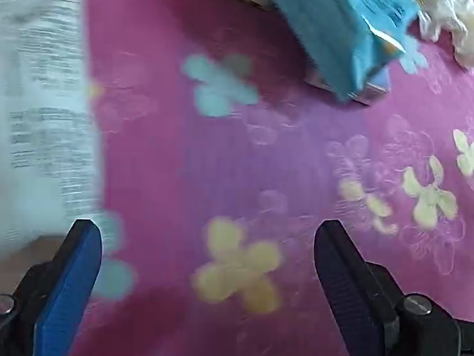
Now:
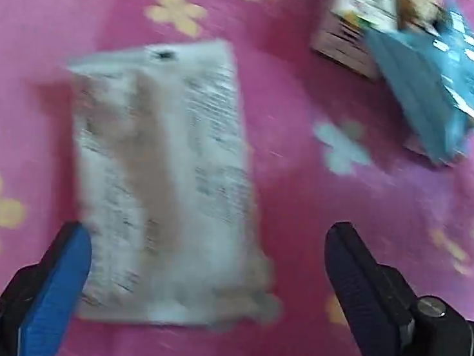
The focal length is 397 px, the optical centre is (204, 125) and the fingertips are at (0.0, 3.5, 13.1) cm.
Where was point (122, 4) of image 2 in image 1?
out of view
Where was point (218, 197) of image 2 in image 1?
[38, 145]
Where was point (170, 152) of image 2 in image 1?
out of view
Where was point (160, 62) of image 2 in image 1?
out of view
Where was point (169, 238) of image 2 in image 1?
out of view
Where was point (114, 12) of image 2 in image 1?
out of view
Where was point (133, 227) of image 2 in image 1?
out of view
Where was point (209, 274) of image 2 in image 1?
[22, 234]
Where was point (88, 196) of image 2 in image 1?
out of view
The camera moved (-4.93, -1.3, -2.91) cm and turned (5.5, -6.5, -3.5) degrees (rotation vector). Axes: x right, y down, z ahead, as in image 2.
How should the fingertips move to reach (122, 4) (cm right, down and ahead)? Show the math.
In image 1: out of view, so can't triangulate
Estimated depth ≈ 24.4 cm
Right of the camera ≈ -5.3 cm
Down from the camera ≈ -7.8 cm
Offset = (right, down, depth) − fingertips = (-5.3, -7.8, 24.4) − (0.0, 3.5, 13.1) = (-5.3, -11.3, 11.3) cm
Between the fingers? no
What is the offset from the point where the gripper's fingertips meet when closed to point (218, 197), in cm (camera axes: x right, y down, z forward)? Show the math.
In image 1: (38, 145)
Lens distortion: noticeable, but triangulation still works here
Without the rotation = (38, 145) rotated by (-5.5, 6.5, 3.5) degrees = (86, 173)
Shift in x = 86 − 218 = -132 px
Pixels from centre = 86 − 204 = -118 px
Depth = (focal length × move right − pixels from centre × move ahead) ÷ shift = (397 × (-4.93) − (-118) × (-2.91)) ÷ (-132) = (-1957.21 − 343.38) ÷ (-132) = -2300.59 ÷ (-132) = 17.4 cm
Right of the camera = (x − centre x) × depth ÷ focal length = (218 − 204) × 17.4 ÷ 397 = 0.6 cm
Down from the camera = (y − centre y) × depth ÷ focal length = (197 − 125) × 17.4 ÷ 397 = 3.2 cm
Offset = (right, down, depth) − fingertips = (0.6, 3.2, 17.4) − (0.0, 3.5, 13.1) = (0.6, -0.3, 4.3) cm
Between the fingers? no
